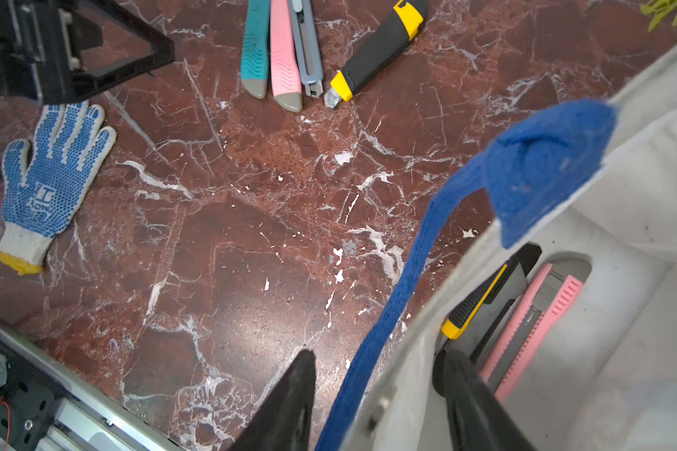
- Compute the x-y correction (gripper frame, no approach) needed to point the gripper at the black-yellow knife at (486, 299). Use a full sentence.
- The gripper should go 9.8 cm to the right and 10.5 cm down.
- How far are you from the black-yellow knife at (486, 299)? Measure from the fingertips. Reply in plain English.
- Straight-line range from the fingertips to the black-yellow knife at (486, 299): 19.7 cm.
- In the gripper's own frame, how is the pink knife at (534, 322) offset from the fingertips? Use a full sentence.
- Move the gripper 14.3 cm to the right, 12.2 cm down and 12.6 cm forward.
